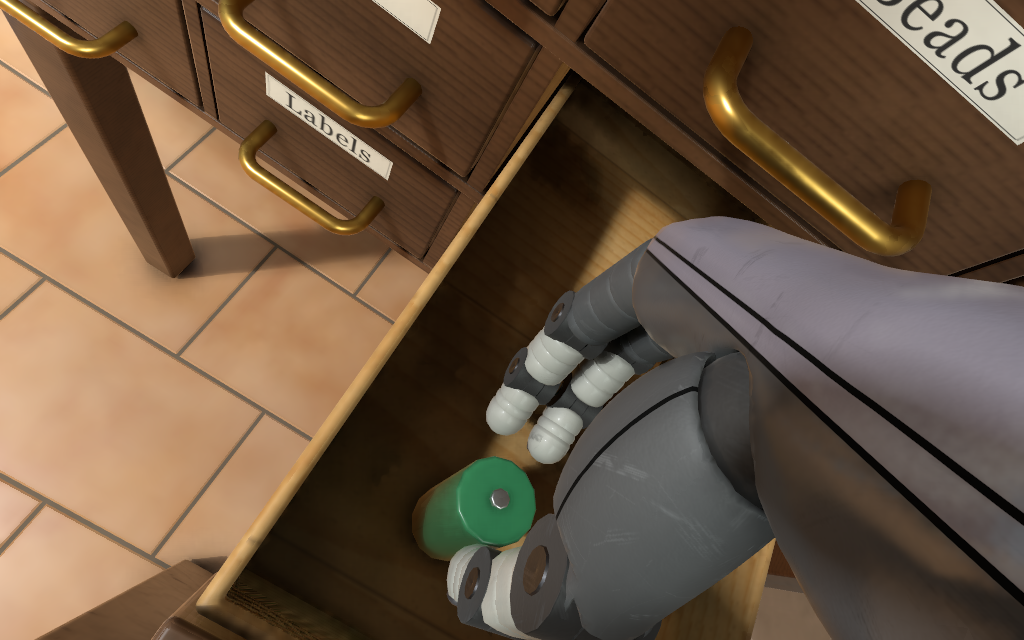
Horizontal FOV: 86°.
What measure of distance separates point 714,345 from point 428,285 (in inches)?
3.40

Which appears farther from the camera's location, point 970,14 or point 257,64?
point 257,64

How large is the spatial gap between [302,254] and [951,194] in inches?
28.28

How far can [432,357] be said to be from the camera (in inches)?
8.43

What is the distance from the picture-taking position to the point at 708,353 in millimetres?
83

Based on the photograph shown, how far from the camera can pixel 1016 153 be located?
137mm

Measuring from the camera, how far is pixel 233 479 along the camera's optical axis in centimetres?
63.4

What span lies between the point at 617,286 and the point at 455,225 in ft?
0.534

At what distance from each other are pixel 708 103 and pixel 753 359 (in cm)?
9.0

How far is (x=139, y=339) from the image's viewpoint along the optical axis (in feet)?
2.106

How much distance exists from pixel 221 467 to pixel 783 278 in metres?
0.695

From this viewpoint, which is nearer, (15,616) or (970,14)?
(970,14)

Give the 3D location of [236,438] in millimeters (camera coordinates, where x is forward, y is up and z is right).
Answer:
(648, -140, -326)

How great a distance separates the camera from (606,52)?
0.549 ft

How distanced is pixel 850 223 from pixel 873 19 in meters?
0.047

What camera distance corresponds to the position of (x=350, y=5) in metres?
0.199

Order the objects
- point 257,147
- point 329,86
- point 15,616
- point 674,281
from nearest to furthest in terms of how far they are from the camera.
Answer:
point 674,281 → point 329,86 → point 257,147 → point 15,616

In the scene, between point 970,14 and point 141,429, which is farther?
point 141,429

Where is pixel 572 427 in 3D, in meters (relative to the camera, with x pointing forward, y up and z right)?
(0.183, -0.036, 0.020)

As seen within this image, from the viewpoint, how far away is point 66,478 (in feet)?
1.899

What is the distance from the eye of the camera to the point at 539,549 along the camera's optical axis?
0.328ft

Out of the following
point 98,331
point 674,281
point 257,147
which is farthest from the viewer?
point 98,331

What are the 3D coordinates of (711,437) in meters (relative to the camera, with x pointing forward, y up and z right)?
(0.073, -0.016, 0.027)
